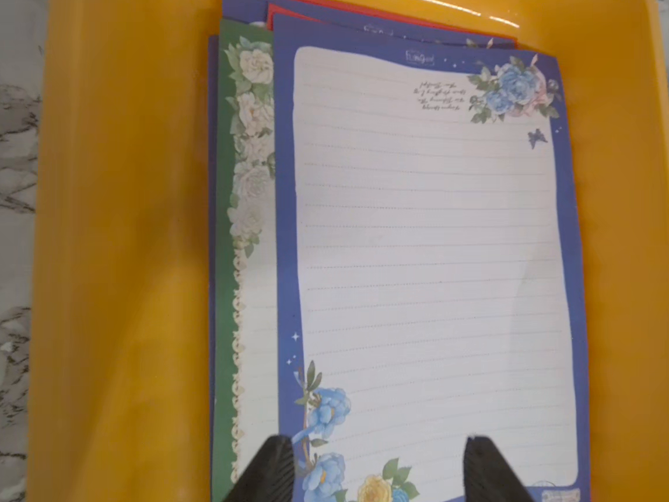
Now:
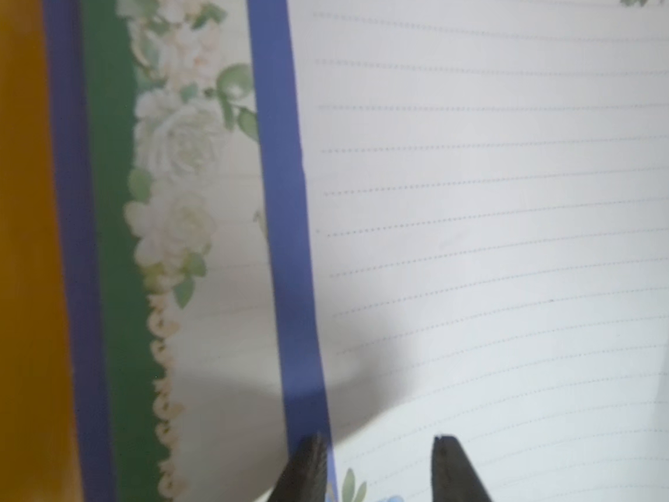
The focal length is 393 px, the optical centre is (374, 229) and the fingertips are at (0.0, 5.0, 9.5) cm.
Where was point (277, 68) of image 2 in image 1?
[291, 150]
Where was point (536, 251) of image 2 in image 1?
[428, 251]
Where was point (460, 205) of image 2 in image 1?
[381, 220]
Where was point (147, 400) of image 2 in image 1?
[231, 299]
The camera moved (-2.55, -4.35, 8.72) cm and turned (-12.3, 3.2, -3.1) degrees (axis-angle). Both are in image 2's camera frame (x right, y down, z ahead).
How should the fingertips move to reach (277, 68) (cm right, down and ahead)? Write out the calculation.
Match in image 1: (291, 150)
Lens distortion: small, but non-square pixels can throw off triangulation
Estimated depth ≈ 8.4 cm
Right of the camera ≈ -2.1 cm
Down from the camera ≈ -3.2 cm
From the fingertips = (right, down, depth) - fingertips = (-2.1, -3.2, 8.4) - (0.0, 5.0, 9.5) = (-2.1, -8.2, -1.1) cm
Between the fingers? no
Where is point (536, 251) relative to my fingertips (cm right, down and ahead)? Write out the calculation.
Match in image 1: (428, 251)
Lens distortion: small
With the camera's turn undone = (428, 251) rotated by (12.3, -3.2, 3.1) degrees = (407, 169)
Shift in x = 407 - 536 = -129 px
Pixels from centre = 407 - 374 = 33 px
Depth = (focal length · move right - pixels from centre · move ahead) / shift = (393 · (-2.55) - 33 · 8.72) / (-129) = (-1002.15 - 287.76) / (-129) = -1289.91 / (-129) = 10.0 cm
Right of the camera = (x - centre x) · depth / focal length = (536 - 374) · 10.0 / 393 = 4.1 cm
Down from the camera = (y - centre y) · depth / focal length = (251 - 229) · 10.0 / 393 = 0.6 cm
From the fingertips = (right, down, depth) - fingertips = (4.1, 0.6, 10.0) - (0.0, 5.0, 9.5) = (4.1, -4.4, 0.5) cm
Between the fingers? no
